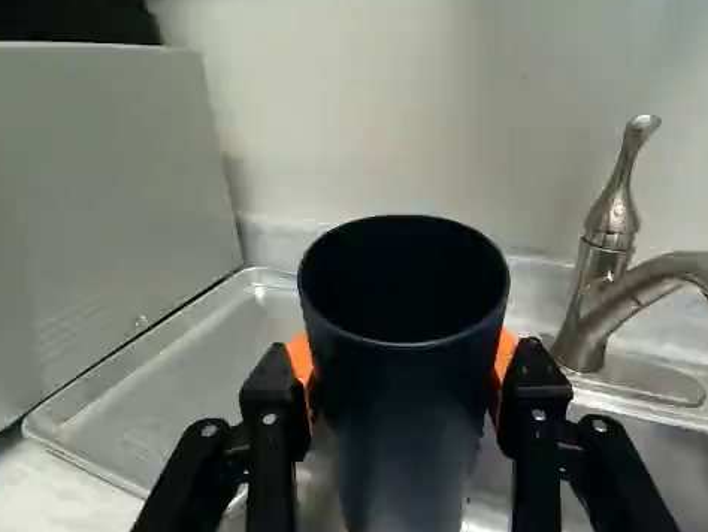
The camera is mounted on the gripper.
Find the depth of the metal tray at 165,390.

Roughly 0.414 meters.

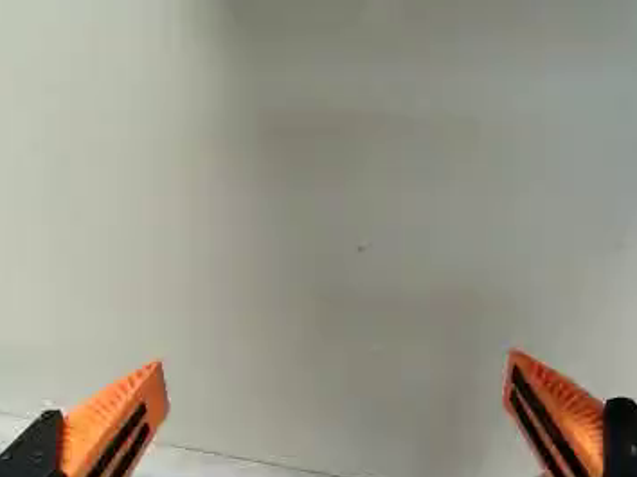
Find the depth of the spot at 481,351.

Roughly 0.272 meters.

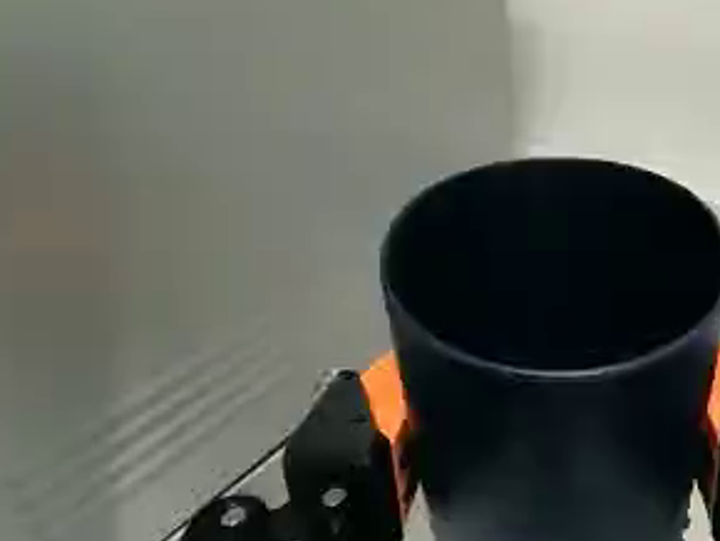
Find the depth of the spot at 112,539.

Roughly 0.261 meters.

